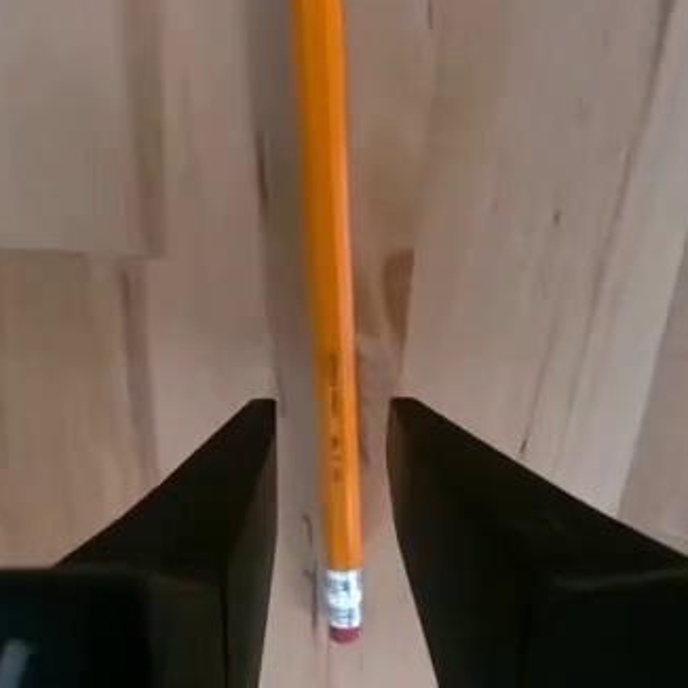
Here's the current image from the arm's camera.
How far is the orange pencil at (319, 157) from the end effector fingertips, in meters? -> I estimate 0.043 m.
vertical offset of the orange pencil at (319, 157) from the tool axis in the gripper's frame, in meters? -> It's 0.040 m up.
